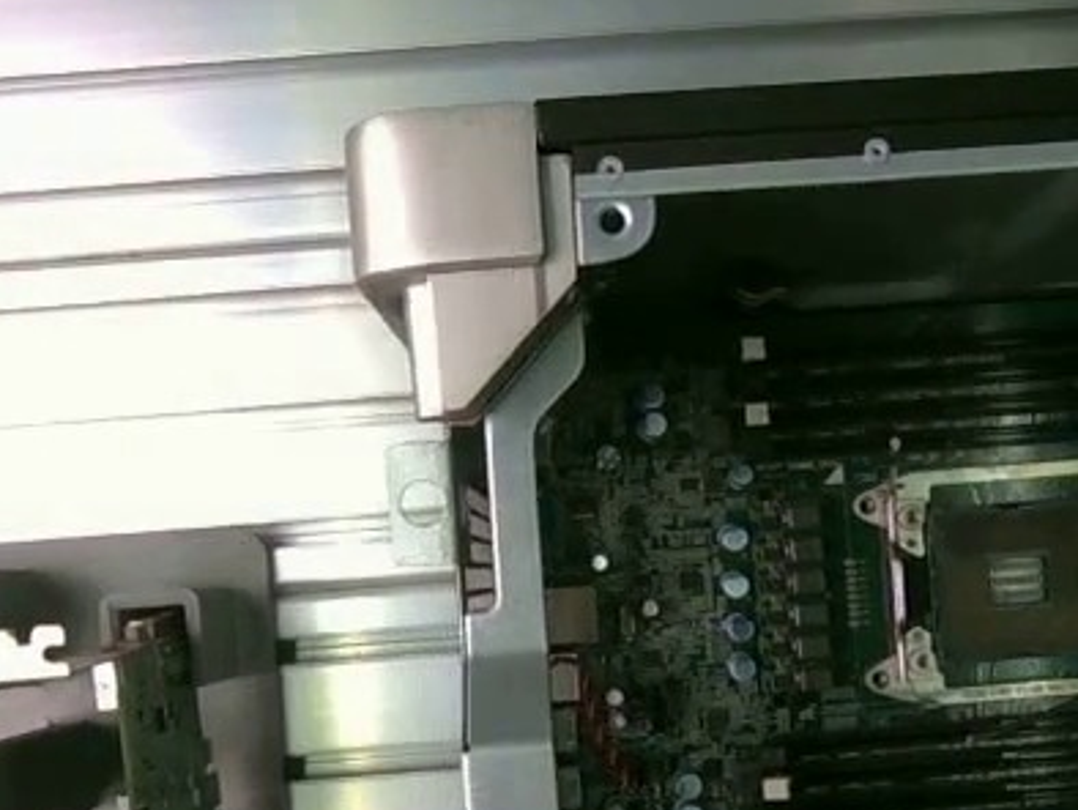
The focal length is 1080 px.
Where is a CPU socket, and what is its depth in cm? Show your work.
Pixel: (1013, 565)
Edge pixels: (997, 468), (1013, 695)
Size in pixels = sqrt((1013 - 997)**2 + (695 - 468)**2) = 228 px
Real size ~ 7.3 cm
Distance = focal length * real size / size in pixels = 1080 * 7.3 / 228 = 34.6 cm
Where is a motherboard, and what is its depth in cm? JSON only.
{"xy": [1000, 638], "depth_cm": 34.6}
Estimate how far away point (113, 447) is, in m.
0.365
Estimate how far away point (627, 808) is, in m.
0.344
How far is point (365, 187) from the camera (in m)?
0.201
